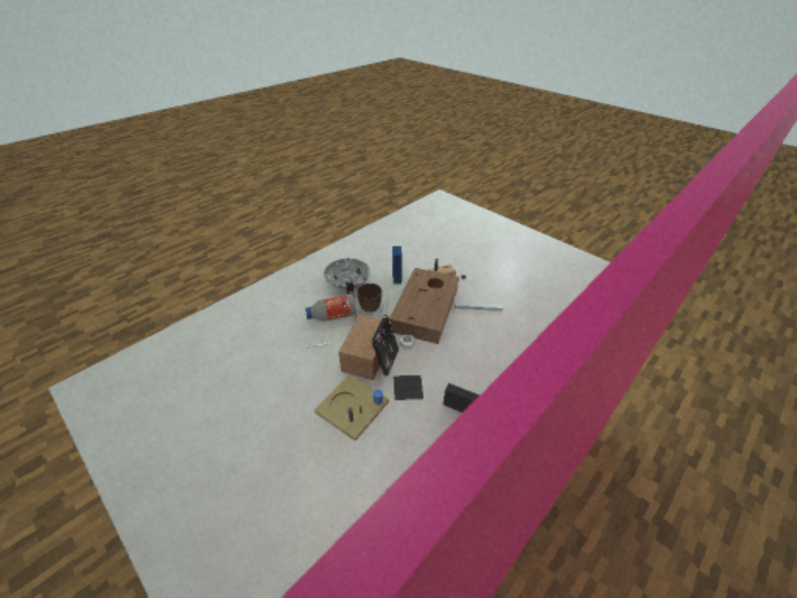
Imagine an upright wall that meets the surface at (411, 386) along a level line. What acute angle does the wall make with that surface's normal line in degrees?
about 0°

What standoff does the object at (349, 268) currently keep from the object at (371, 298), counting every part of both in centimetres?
about 3 cm

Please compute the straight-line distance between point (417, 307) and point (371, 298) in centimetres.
about 15 cm

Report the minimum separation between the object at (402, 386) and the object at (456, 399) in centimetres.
about 4 cm

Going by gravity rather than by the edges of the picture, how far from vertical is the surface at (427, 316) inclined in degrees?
about 90°

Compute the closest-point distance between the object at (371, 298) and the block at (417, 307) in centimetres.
about 5 cm

